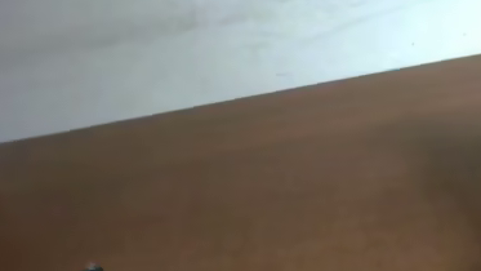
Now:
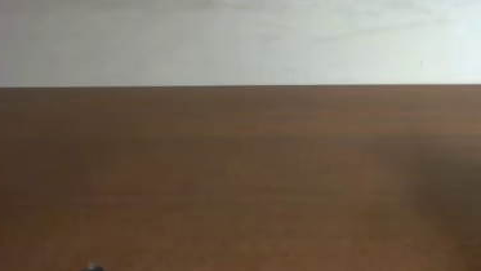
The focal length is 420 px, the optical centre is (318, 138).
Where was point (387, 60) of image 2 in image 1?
[377, 47]
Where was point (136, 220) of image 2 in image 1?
[151, 247]
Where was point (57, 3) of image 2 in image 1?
[47, 50]
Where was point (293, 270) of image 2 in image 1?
out of view
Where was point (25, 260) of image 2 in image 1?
out of view
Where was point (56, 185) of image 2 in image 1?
[71, 226]
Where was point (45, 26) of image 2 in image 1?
[41, 75]
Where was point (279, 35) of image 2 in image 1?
[266, 42]
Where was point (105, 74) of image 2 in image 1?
[105, 110]
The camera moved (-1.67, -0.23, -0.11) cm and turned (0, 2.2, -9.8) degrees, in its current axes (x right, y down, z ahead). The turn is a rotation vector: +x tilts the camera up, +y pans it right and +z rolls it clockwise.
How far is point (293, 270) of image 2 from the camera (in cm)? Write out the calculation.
In image 1: out of view, so can't triangulate
Depth by eye ≈ 32.0 cm
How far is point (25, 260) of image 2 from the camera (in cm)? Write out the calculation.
In image 1: out of view, so can't triangulate
Depth by eye ≈ 33.2 cm
